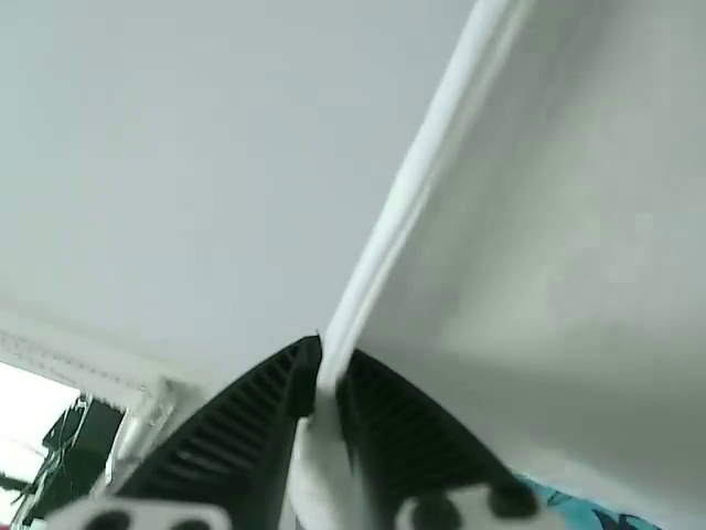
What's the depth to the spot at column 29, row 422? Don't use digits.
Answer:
seventy-one centimetres
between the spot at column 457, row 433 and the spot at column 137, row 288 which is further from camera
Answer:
the spot at column 137, row 288
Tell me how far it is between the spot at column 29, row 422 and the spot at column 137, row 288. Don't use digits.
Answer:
thirty-five centimetres
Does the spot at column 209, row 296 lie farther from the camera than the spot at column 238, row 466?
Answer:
yep
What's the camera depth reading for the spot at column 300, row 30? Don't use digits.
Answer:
thirty-nine centimetres
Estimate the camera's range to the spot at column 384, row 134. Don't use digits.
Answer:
forty-four centimetres
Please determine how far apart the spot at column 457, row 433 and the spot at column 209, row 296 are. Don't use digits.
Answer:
forty-eight centimetres
